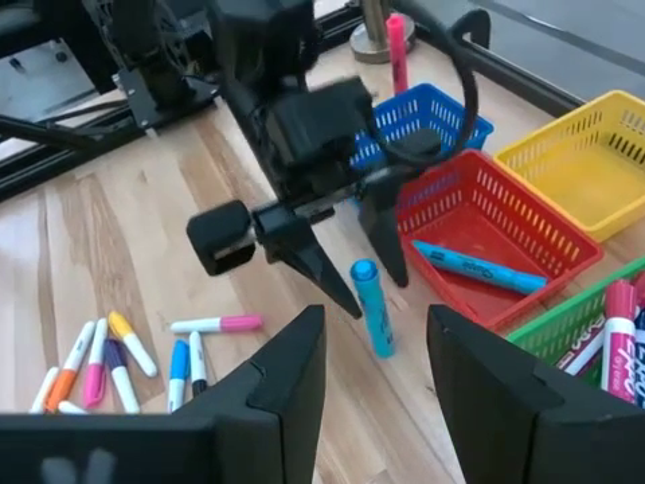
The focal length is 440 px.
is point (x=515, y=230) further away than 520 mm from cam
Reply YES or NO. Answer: NO.
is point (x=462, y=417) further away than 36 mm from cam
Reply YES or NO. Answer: YES.
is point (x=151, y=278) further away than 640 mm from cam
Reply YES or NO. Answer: NO.
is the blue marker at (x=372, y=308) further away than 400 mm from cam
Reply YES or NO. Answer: NO.
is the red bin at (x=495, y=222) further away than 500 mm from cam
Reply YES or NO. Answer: NO.
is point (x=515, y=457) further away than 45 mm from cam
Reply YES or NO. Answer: YES.
